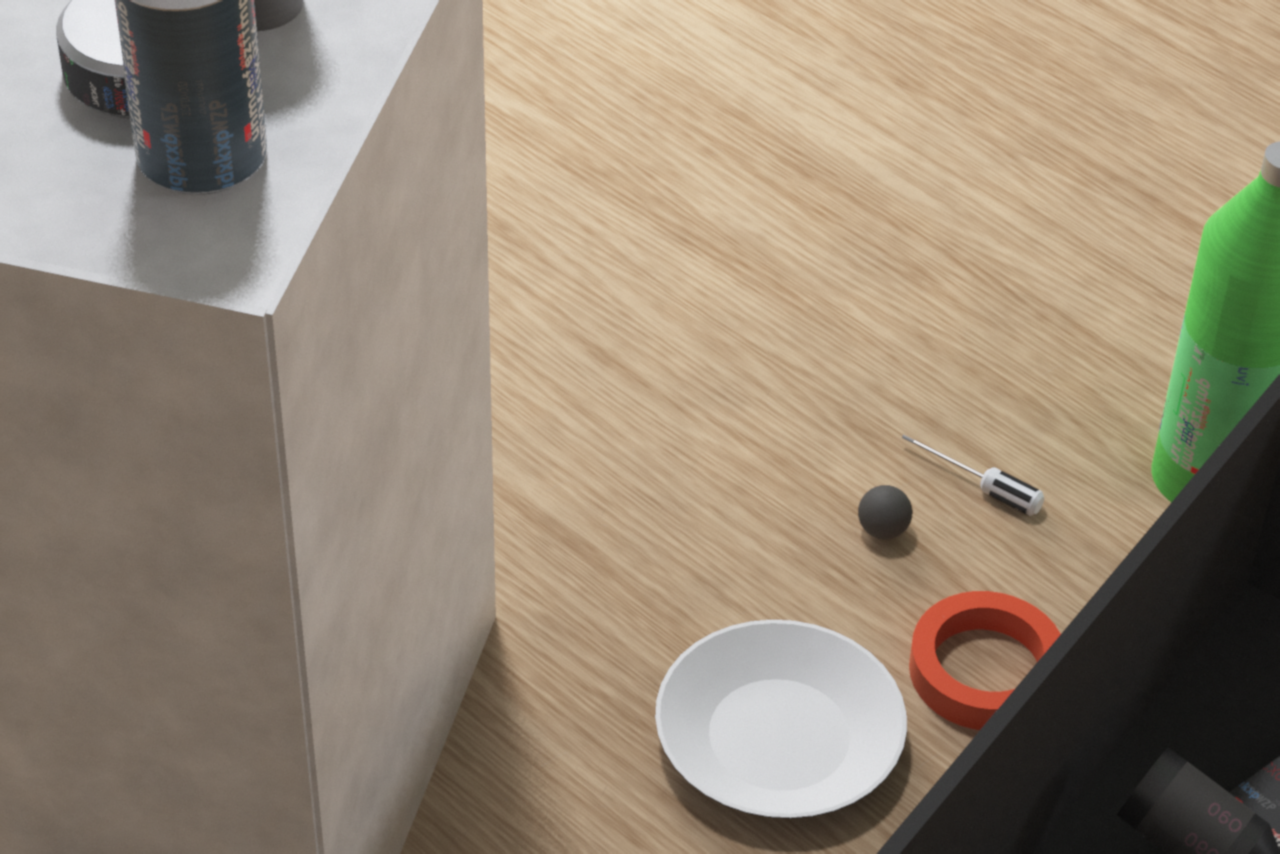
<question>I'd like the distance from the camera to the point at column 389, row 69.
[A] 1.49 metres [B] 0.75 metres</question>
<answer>[A] 1.49 metres</answer>
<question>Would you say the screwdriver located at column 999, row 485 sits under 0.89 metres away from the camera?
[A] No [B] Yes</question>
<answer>[A] No</answer>
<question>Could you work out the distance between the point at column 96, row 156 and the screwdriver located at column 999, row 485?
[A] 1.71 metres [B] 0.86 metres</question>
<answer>[B] 0.86 metres</answer>
